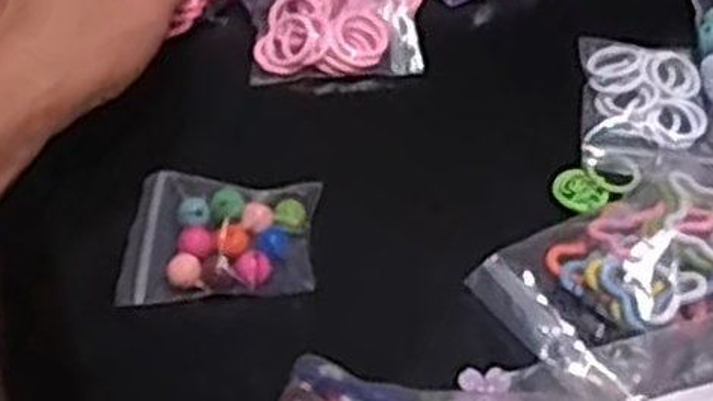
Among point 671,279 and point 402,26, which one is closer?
point 671,279

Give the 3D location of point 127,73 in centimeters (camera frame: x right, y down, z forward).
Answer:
(-9.3, -5.1, 44.7)

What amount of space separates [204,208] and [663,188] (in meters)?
0.187

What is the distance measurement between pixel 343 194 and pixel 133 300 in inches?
12.38

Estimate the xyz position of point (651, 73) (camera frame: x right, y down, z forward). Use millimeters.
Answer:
(135, -58, 493)

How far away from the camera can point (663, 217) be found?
42.7cm

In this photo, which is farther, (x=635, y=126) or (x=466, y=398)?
(x=635, y=126)

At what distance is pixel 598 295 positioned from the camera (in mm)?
417

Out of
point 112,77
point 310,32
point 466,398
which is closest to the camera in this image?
point 466,398

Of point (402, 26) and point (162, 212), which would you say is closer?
point (162, 212)

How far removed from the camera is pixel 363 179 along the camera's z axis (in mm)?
723

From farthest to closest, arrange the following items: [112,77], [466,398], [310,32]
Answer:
[310,32]
[112,77]
[466,398]

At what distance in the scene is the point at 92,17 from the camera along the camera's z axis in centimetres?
43.1

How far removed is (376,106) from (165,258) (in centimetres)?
29.6

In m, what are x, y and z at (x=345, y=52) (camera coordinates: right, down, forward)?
(-0.005, -0.067, 0.496)

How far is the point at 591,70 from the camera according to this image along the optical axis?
1.629ft

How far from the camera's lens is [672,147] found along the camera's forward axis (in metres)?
0.464

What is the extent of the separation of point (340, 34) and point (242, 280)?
13.5cm

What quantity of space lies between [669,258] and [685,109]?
3.70 inches

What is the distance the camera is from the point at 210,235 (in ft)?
1.415

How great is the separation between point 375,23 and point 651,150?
137mm

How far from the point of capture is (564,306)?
1.369 ft

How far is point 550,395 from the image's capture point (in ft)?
1.300
